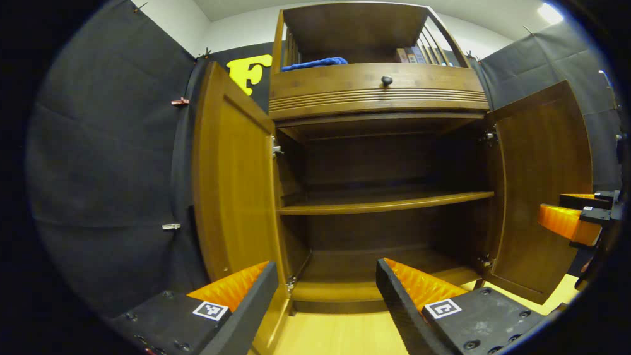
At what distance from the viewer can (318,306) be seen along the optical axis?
473 millimetres

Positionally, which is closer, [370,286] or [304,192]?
[370,286]

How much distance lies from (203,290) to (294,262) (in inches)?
21.35

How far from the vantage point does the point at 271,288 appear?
0.13m

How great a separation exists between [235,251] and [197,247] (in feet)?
2.96

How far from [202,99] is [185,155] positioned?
0.92 metres

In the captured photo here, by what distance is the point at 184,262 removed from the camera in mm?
826

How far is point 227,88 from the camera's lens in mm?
214

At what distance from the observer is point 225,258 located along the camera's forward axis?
0.646 feet

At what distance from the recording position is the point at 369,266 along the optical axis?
2.158 feet

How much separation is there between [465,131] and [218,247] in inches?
27.38

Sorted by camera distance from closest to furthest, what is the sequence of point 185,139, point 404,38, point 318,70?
1. point 318,70
2. point 404,38
3. point 185,139

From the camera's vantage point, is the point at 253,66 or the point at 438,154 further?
the point at 253,66

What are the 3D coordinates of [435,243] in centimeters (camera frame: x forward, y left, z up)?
(75.5, -53.5, -34.8)

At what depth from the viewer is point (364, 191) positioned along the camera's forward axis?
2.710ft

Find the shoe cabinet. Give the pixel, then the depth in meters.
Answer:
[378, 90], 0.416 meters

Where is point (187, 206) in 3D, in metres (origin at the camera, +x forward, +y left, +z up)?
(0.878, 0.659, -0.174)

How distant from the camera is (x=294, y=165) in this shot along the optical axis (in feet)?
2.20
